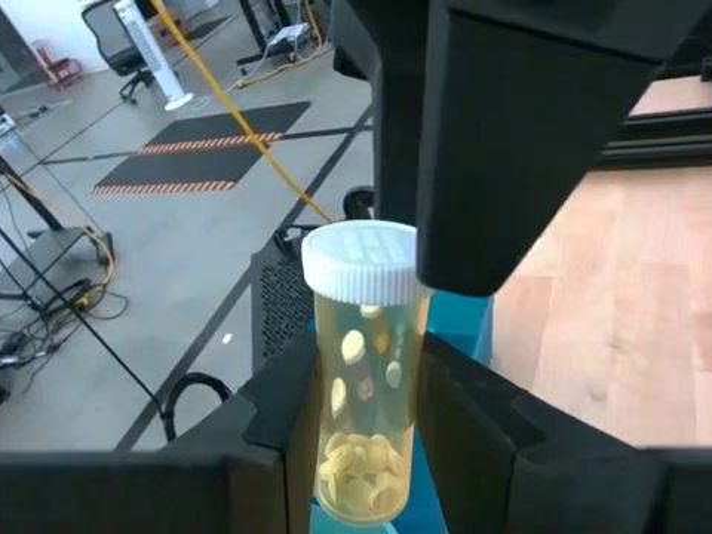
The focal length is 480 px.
In camera coordinates, point (76,119) has a depth of 472cm.
The distance between the lens and the held bottle located at (364,377) is 9cm.
Point (276,51) is at a depth of 405cm.
